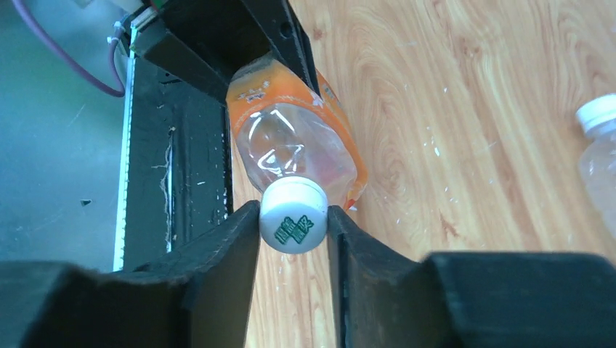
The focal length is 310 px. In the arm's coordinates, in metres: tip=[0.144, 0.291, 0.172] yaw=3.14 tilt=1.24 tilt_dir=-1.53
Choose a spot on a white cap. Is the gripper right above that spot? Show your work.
White cap: at (293, 202)
Going straight down, the gripper lands at: (292, 209)
Gap right in the picture ≈ 0.005 m
Gap up in the picture ≈ -0.002 m
Picture right, in the arm's axes = (cos(yaw), sin(yaw)) = (cos(3.14), sin(3.14)) = (-1.000, 0.002)
Picture up, in the arm's axes = (-sin(yaw), cos(yaw)) = (-0.002, -1.000)
Move = gap right × picture right + gap up × picture up = 0.005 × (-1.000, 0.002) + (-0.002) × (-0.002, -1.000) = (-0.005, 0.002) m
New position = tip + move = (0.144, 0.291) + (-0.005, 0.002) = (0.139, 0.293) m
Length of the move = √((-0.005)² + 0.002²) = 0.005 m
Lined up (within 0.02 m)? 0.005 < 0.02, so yes
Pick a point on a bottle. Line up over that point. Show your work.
Bottle: at (302, 161)
Going straight down, the gripper lands at: (292, 209)
Gap right in the picture ≈ 0.005 m
Gap up in the picture ≈ 0.023 m
Picture right, in the arm's axes = (cos(yaw), sin(yaw)) = (cos(3.14), sin(3.14)) = (-1.000, 0.002)
Picture up, in the arm's axes = (-sin(yaw), cos(yaw)) = (-0.002, -1.000)
Move = gap right × picture right + gap up × picture up = 0.005 × (-1.000, 0.002) + 0.023 × (-0.002, -1.000) = (-0.005, -0.023) m
New position = tip + move = (0.144, 0.291) + (-0.005, -0.023) = (0.139, 0.268) m
Length of the move = √((-0.005)² + (-0.023)²) = 0.024 m
Lined up before moving (within 0.02 m)? 0.024 ≥ 0.02, so no
